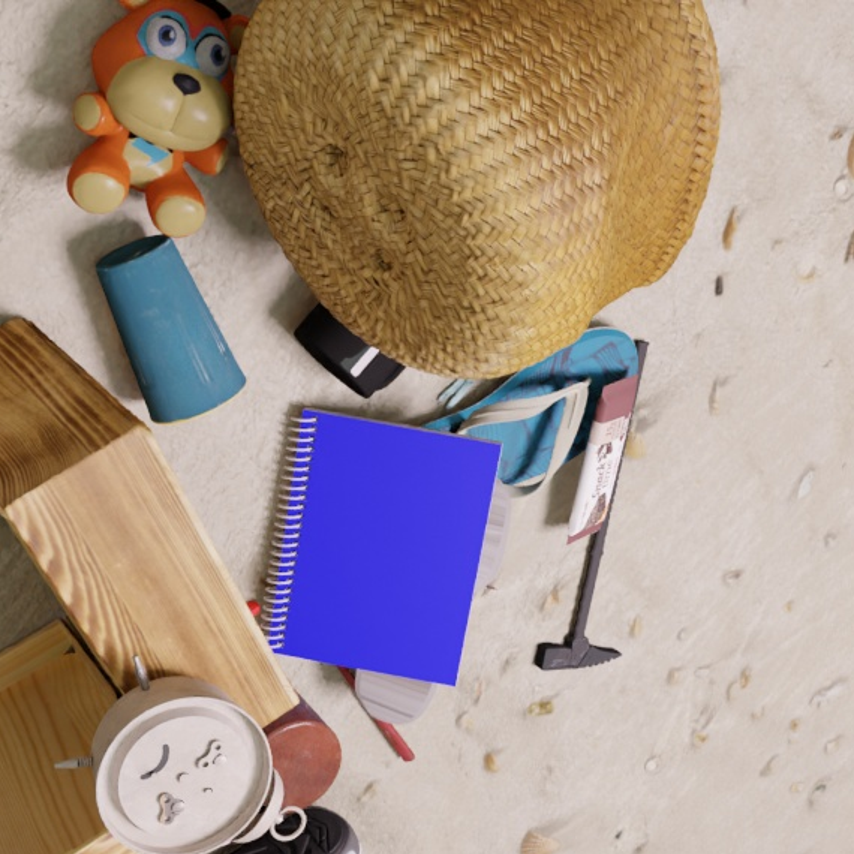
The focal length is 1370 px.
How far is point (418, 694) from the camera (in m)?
1.147
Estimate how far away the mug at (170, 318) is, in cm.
100.0
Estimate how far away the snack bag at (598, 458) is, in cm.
123.2
